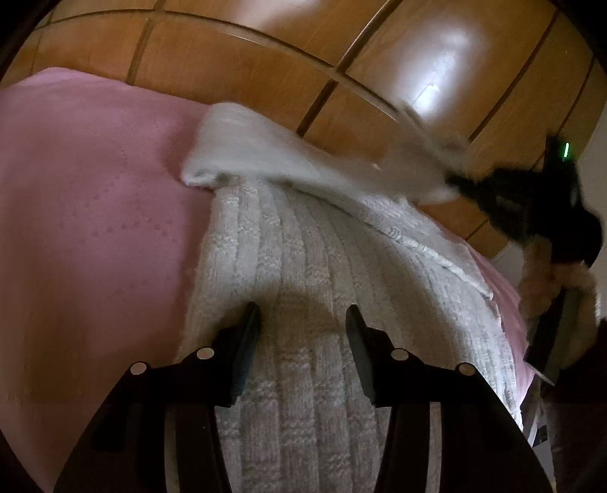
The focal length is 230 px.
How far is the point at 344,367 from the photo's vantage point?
0.379ft

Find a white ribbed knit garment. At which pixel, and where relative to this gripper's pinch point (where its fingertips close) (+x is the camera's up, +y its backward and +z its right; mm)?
(304, 266), offset (23, -26, 1)

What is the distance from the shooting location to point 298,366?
0.10 metres

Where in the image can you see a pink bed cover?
(95, 209)

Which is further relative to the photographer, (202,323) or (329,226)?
(329,226)

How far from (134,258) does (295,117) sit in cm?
42.5

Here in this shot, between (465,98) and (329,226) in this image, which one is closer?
(329,226)

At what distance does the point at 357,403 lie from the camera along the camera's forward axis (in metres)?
0.10

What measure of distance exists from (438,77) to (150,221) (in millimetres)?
594

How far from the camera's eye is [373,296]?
0.560 ft

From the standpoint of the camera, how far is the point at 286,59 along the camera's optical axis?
329mm

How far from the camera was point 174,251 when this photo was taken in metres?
0.13

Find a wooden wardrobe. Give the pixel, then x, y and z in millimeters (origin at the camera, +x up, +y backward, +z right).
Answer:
[304,68], at (343, -347, 3)

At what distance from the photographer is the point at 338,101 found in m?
0.41

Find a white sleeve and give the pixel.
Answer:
(410, 171)

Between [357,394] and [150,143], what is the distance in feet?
0.90

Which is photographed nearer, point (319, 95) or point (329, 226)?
point (329, 226)

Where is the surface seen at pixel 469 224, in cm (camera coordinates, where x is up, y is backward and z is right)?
(8.7, -68.0, 59.8)

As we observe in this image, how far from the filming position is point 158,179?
0.16 metres

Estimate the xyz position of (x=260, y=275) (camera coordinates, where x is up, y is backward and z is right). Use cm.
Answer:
(-1.6, -13.4, -2.5)

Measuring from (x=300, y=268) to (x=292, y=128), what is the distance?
0.39 meters
